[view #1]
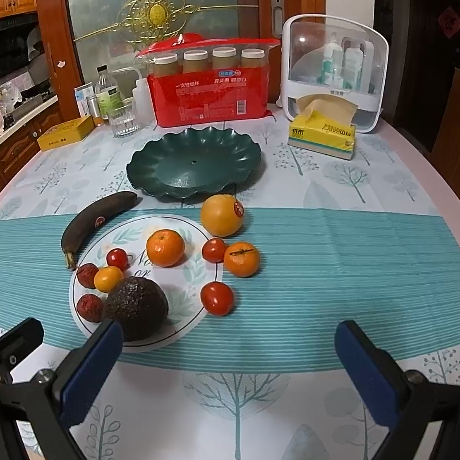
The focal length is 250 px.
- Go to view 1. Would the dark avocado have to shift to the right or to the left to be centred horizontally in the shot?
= right
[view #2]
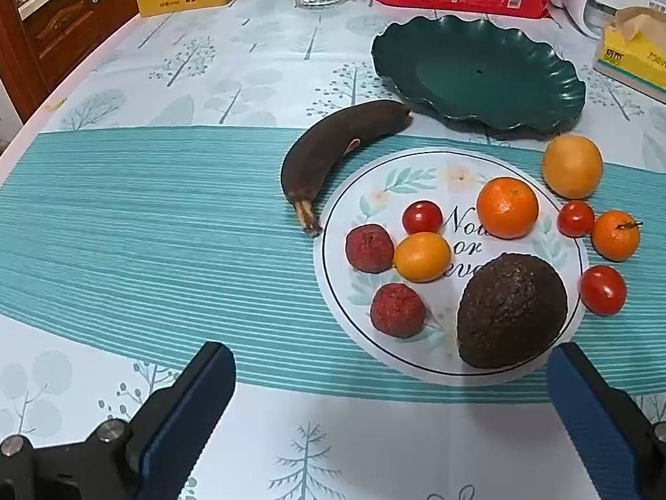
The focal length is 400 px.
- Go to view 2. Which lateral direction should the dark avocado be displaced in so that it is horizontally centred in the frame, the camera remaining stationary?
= left
